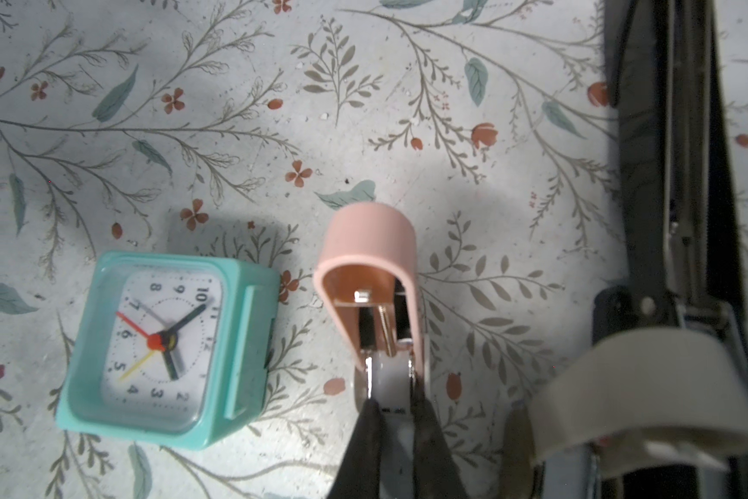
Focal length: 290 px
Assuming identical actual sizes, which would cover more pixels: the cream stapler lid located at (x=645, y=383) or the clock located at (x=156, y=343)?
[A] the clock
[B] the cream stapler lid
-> B
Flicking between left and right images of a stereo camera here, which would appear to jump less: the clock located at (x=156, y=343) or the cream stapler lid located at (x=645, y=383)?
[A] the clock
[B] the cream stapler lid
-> A
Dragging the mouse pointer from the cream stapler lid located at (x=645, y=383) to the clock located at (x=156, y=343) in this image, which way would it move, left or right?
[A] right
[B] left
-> B
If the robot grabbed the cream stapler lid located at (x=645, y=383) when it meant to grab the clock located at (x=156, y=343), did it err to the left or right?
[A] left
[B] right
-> B
